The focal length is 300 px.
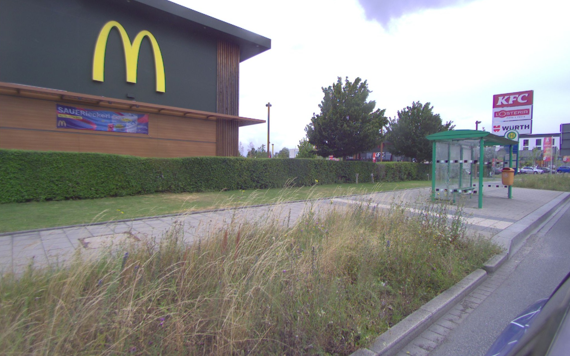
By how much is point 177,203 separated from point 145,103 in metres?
8.65

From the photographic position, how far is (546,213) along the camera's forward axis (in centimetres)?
905

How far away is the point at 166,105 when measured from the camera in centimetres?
1557

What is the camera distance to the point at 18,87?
38.4ft

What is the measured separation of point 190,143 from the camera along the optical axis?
692 inches

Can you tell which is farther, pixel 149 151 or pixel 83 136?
pixel 149 151

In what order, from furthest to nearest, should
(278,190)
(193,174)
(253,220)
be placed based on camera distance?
(278,190) → (193,174) → (253,220)

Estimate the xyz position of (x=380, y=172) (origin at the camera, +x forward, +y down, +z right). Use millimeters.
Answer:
(20342, -339, 6487)

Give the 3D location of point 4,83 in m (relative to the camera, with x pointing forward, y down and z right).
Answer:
(11.45, -3.53, -10.93)

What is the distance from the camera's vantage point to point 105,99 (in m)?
13.8

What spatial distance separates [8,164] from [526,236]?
510 inches

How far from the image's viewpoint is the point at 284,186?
48.0 ft

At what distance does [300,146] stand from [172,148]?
2736 centimetres

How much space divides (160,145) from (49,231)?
11.7m

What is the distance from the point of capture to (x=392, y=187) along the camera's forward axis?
15.5 meters

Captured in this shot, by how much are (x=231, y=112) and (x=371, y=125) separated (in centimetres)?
880

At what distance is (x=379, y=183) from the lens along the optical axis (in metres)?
17.4

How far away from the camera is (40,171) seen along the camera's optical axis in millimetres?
8387

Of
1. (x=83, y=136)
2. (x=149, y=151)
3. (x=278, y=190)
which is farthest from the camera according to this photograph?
(x=149, y=151)

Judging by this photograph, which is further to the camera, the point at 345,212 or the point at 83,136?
the point at 83,136

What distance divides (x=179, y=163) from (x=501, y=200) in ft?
40.7

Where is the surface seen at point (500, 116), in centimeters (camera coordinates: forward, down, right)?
(7829, -1550, 5623)
